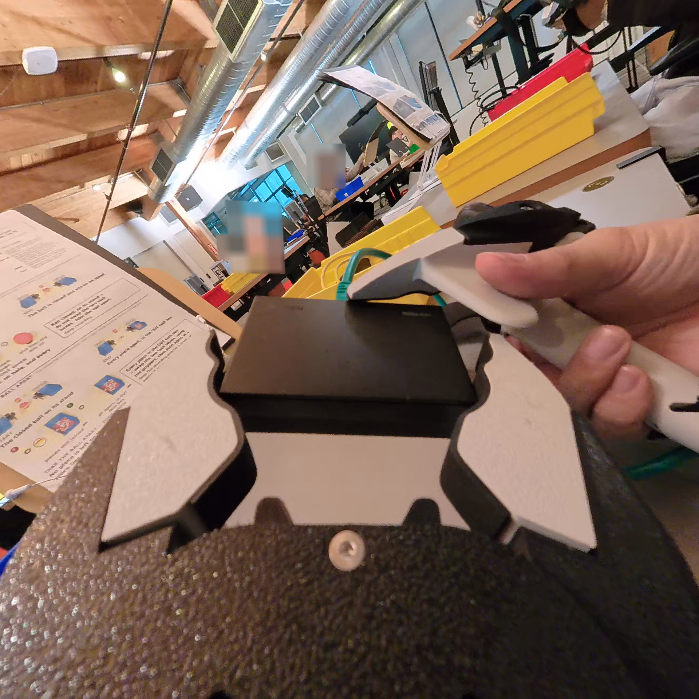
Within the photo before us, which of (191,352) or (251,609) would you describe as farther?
(191,352)

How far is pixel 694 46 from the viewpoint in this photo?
0.608 meters

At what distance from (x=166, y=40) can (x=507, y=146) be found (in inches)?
176.23

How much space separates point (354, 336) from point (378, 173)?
13.039 ft

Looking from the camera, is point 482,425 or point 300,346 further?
point 300,346

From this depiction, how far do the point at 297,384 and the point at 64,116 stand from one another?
542.5 cm

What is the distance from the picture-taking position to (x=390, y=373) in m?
0.098

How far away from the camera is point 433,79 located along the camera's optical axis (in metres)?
2.088

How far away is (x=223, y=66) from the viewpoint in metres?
3.358

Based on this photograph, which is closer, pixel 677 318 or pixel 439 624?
pixel 439 624

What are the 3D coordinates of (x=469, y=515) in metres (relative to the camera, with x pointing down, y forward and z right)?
(0.039, 0.069, 0.028)

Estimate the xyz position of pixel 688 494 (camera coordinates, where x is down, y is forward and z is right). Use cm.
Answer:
(6.8, 13.8, 16.0)

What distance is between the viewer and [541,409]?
0.268 feet

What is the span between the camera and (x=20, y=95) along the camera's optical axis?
3.072 metres

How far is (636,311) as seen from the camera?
12.6 centimetres

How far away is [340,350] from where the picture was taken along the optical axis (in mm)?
104

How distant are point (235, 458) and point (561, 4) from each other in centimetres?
203.4
